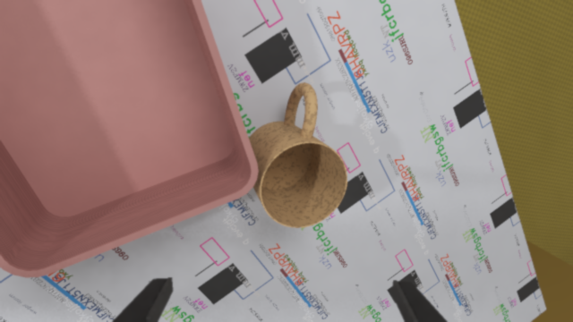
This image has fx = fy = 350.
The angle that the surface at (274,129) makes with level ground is 89 degrees.
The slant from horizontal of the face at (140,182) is 0 degrees.
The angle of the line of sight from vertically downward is 26 degrees.
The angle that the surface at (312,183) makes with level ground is 89 degrees.
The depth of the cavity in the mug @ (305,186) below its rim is 7.5 centimetres.
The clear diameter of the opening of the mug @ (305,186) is 7.1 centimetres.
